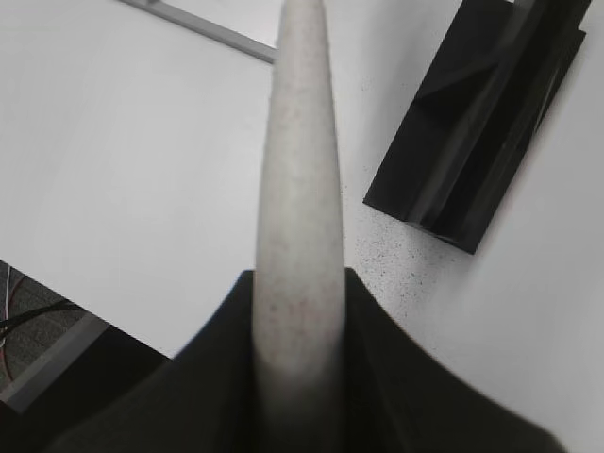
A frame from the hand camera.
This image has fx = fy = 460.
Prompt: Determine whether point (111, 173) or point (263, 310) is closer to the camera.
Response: Point (263, 310)

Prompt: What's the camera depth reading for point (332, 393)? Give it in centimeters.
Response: 8.3 cm

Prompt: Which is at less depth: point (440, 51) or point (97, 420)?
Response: Point (97, 420)

